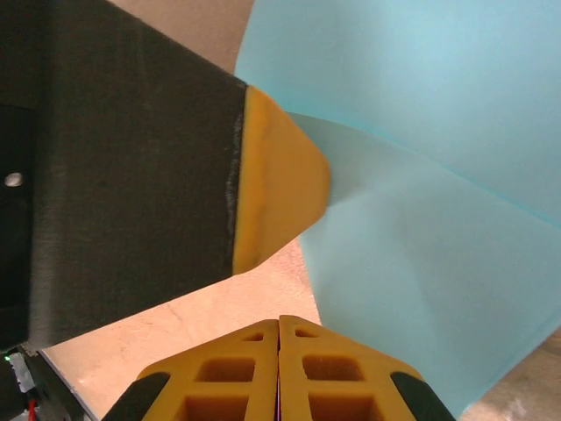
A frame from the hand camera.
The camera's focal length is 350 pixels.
The photo places the spot at pixel (x=244, y=35) at a depth of 0.104 meters.
The spot at pixel (x=81, y=206) is at a depth of 0.054 meters.
Relative to the camera, the spot at pixel (x=401, y=115) sits at a depth of 0.082 meters.
From where the picture was taken, the spot at pixel (x=147, y=123) is about 0.057 meters away.
